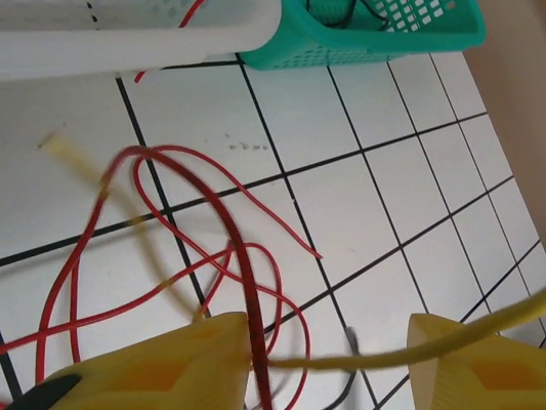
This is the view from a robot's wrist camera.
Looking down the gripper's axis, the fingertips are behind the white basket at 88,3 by 220 mm.
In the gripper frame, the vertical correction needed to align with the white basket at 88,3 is 62 mm up.
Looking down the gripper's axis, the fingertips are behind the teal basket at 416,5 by 403 mm.
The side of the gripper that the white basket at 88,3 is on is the left.
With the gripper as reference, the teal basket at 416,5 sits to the right.
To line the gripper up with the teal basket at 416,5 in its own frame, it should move 97 mm right and 52 mm up.
